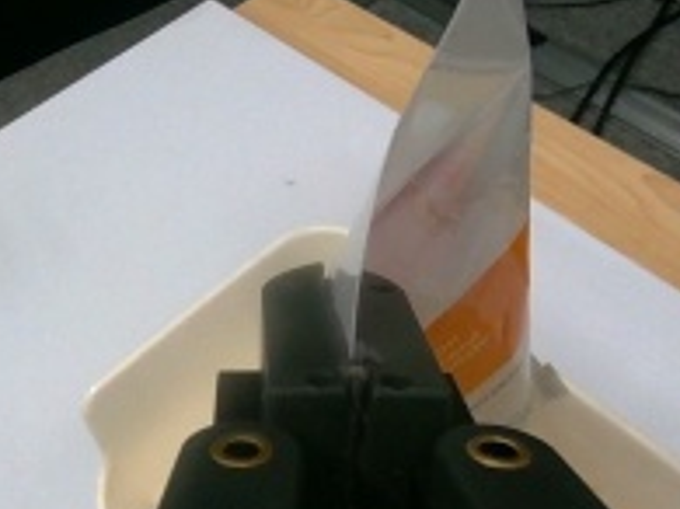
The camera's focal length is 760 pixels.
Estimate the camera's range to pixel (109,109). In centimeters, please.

The distance from the camera to pixel (109,109) is 50 centimeters.

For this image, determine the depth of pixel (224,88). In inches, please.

The z-distance from the camera to pixel (224,88) is 20 inches.

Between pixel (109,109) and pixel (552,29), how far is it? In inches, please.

The segment joining pixel (552,29) and pixel (109,109) has a length of 48 inches.

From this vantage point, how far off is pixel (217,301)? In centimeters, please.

The depth of pixel (217,301) is 29 centimeters.

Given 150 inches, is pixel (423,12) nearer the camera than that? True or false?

True

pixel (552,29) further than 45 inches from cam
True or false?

True

